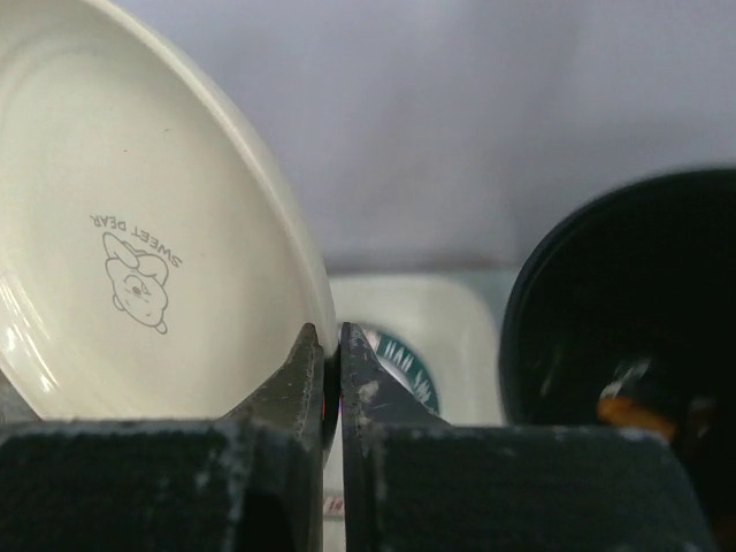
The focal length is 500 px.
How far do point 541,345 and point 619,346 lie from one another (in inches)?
6.00

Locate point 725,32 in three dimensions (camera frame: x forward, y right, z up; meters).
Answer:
(0.334, 0.231, 0.158)

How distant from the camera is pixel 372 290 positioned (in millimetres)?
526

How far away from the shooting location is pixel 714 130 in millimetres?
400

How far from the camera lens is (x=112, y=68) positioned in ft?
0.458

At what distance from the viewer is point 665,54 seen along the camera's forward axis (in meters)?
0.350

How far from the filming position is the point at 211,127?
13.3 centimetres

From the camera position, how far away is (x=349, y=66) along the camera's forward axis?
372 millimetres

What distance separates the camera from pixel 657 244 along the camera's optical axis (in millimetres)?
336

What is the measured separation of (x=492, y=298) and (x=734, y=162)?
9.75 inches

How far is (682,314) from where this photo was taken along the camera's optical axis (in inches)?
15.34

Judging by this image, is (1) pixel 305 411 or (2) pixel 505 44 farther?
(2) pixel 505 44

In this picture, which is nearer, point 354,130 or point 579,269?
point 579,269

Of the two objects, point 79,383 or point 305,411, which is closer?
point 305,411

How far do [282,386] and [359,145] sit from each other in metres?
0.374

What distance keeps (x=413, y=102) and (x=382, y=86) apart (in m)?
0.029

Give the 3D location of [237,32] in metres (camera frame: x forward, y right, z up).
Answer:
(0.354, -0.096, 0.178)

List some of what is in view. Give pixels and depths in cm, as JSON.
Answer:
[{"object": "plate", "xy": [109, 230], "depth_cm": 17.1}]
